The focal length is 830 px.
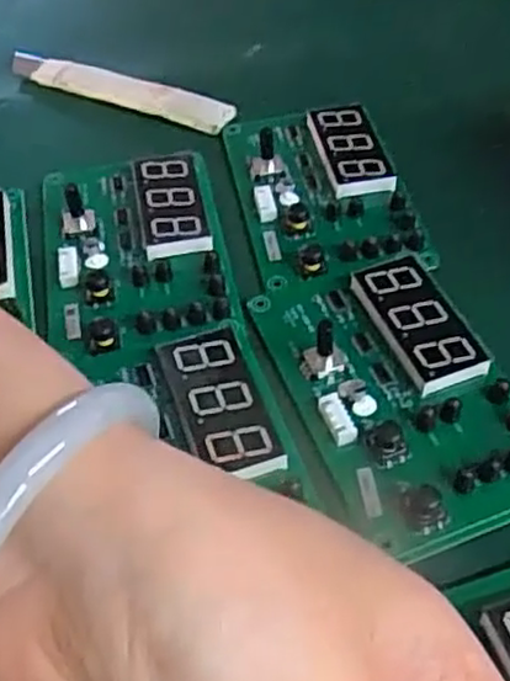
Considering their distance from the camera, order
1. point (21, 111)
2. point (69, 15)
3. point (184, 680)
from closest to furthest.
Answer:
point (184, 680)
point (21, 111)
point (69, 15)

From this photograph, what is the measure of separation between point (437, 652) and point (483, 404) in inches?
5.86

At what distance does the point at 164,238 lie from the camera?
0.35 meters

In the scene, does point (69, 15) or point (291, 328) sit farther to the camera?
point (69, 15)

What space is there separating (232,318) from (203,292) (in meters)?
0.02

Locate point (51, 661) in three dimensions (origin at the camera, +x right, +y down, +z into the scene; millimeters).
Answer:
(-37, 59, 157)

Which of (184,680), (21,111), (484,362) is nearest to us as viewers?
(184,680)

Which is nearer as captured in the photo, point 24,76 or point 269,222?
point 269,222

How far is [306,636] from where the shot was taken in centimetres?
14.8

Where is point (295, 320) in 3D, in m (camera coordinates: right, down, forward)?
(0.016, -0.008, 0.331)

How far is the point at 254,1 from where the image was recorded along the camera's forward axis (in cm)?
52.6

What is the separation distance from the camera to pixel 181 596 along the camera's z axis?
14.3 centimetres

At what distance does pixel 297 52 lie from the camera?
1.599 feet

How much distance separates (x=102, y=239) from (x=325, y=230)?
0.10 metres

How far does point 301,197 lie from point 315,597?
252 millimetres

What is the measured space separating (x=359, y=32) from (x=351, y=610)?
16.24 inches

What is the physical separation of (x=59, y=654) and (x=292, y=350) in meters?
0.18

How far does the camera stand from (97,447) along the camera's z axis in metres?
0.16

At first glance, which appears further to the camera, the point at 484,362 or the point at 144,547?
the point at 484,362

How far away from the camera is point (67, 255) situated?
35.1 centimetres

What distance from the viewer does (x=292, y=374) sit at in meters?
0.32

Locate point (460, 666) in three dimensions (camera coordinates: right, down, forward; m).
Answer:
(0.041, 0.066, 0.172)

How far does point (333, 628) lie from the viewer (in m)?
0.15
